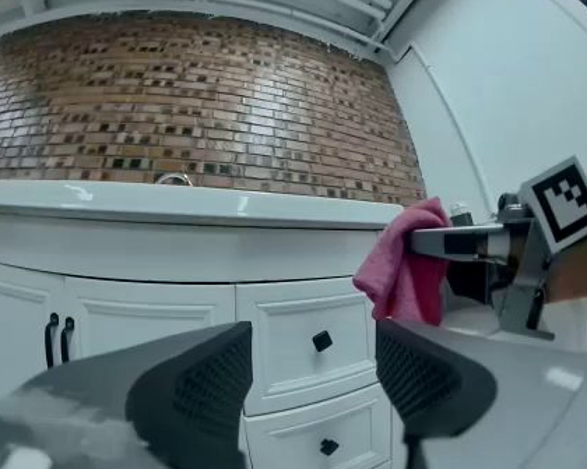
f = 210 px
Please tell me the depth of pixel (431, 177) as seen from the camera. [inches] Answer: 46.8 inches
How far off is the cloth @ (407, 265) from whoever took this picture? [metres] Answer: 0.210 metres
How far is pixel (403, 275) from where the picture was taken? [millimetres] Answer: 208 millimetres
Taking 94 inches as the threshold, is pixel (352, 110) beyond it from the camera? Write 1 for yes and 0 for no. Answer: 0
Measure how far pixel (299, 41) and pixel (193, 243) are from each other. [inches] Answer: 67.5 inches
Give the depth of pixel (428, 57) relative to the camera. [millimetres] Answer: 1049 millimetres
